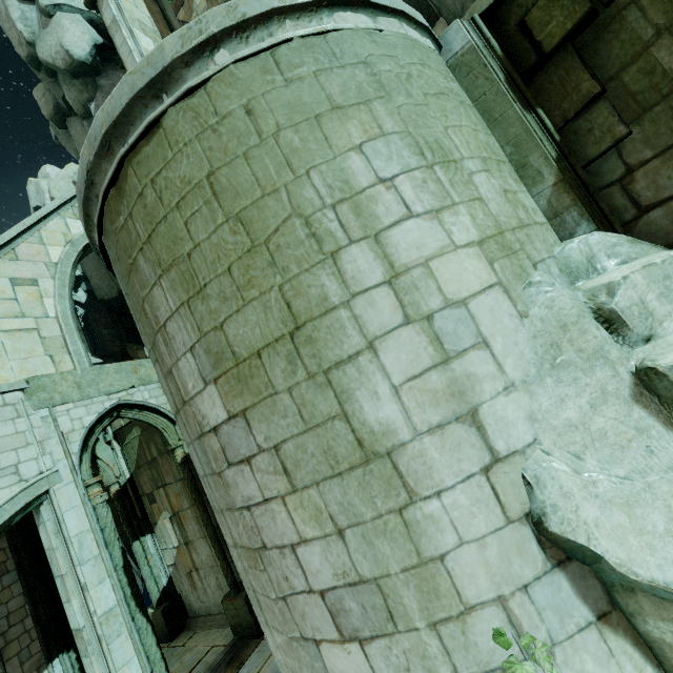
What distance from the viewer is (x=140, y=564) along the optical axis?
1088 cm

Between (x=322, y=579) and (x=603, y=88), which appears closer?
(x=322, y=579)

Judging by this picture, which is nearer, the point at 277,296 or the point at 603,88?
the point at 277,296

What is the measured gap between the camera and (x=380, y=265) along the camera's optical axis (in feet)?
8.58

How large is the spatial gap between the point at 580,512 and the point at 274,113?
12.3 feet

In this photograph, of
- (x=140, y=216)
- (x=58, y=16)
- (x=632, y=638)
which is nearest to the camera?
(x=632, y=638)

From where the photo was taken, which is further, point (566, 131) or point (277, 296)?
point (566, 131)

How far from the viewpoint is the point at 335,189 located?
107 inches

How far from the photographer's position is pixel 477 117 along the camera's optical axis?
370cm

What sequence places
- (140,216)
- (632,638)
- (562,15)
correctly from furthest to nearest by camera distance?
(562,15), (140,216), (632,638)

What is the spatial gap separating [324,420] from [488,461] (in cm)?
121

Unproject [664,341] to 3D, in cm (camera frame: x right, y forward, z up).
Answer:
(241, 247, -3)

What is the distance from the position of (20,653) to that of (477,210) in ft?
43.1

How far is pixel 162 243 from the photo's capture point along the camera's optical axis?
3.13 m

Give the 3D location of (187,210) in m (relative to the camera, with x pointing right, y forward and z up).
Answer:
(-1.32, 2.98, 1.11)

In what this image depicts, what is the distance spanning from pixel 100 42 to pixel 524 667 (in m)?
24.5

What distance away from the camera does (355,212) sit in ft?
8.86

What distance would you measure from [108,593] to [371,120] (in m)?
9.23

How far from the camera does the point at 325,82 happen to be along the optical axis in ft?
9.45

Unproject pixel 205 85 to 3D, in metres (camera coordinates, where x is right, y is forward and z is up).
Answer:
(-1.15, 2.96, 2.20)

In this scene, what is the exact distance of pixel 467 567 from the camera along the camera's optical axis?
2.31 metres

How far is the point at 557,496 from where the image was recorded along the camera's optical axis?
2266 millimetres

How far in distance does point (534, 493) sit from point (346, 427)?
137 centimetres
